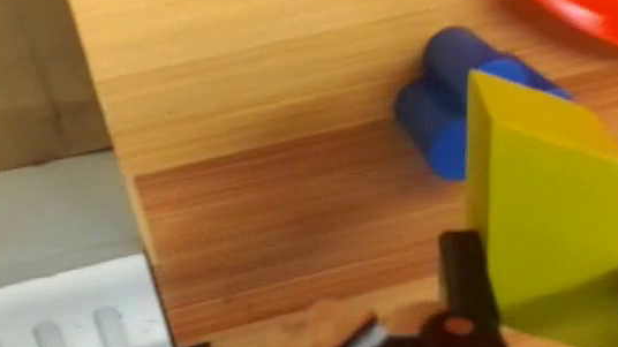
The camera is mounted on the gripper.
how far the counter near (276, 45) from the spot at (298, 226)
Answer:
About 58 mm.
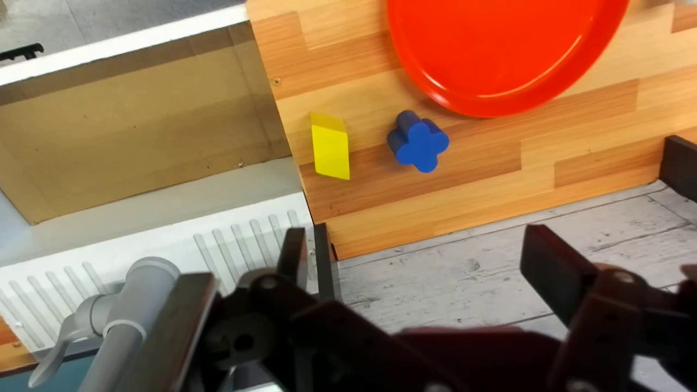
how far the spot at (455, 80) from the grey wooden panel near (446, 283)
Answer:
About 170 mm.
